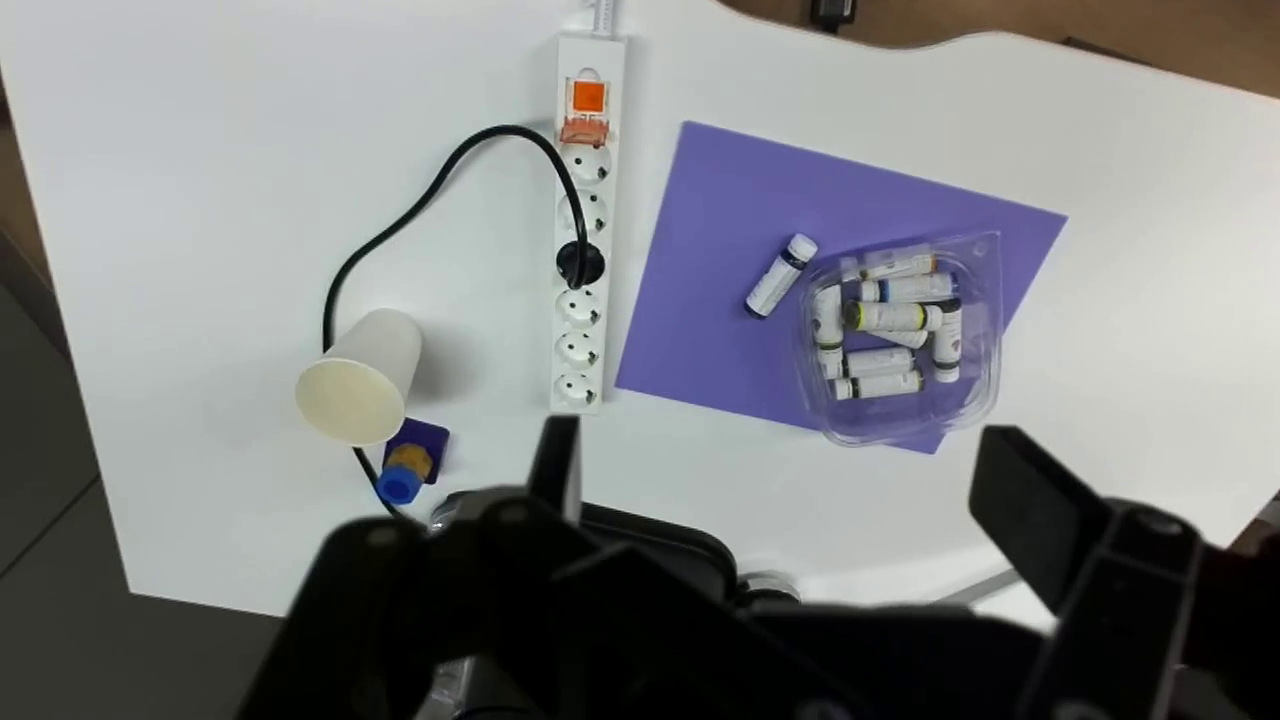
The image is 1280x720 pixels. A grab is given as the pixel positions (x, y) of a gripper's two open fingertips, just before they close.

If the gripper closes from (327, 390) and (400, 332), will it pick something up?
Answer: No

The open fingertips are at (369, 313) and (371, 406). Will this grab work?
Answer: No

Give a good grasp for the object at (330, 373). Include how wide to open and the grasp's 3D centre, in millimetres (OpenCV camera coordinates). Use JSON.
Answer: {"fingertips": [[311, 346], [422, 384]], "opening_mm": 90, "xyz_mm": [-223, 2, 592]}

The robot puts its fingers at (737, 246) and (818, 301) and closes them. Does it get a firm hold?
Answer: No

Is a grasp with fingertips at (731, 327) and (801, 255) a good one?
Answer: No

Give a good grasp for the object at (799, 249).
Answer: [[757, 260], [797, 286]]

